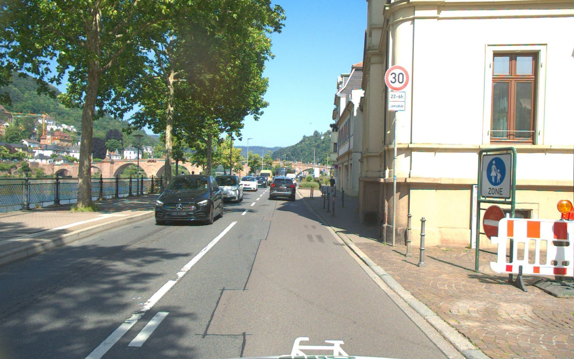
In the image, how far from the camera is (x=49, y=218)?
50.4 feet

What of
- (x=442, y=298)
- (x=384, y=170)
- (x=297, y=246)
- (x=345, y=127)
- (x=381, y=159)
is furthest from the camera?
(x=345, y=127)

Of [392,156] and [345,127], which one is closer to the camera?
[392,156]

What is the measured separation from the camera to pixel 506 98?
11.8 meters

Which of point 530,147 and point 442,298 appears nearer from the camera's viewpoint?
point 442,298

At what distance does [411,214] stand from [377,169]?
6139 millimetres

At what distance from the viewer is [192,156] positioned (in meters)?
69.2

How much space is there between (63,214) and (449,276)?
14.0 meters

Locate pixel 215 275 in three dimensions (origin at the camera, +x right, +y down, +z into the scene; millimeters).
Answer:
(-1190, 1475, 7589)

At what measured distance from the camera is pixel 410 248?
10392 mm

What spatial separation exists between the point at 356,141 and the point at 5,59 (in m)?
29.0

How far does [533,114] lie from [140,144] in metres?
24.4

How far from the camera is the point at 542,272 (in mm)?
7782

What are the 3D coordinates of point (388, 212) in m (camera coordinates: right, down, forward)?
(2.45, 0.87, 12.20)

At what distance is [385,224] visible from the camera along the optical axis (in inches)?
481

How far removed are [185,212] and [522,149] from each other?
973cm

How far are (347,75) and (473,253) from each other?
52.5 m

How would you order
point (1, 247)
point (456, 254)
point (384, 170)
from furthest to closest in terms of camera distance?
1. point (384, 170)
2. point (456, 254)
3. point (1, 247)

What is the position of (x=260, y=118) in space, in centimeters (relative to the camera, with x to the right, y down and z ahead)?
(-289, -510, 4488)

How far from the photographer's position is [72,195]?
71.6 feet

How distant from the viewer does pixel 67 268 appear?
8.34 metres

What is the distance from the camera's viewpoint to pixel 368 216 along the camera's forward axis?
16.3 metres
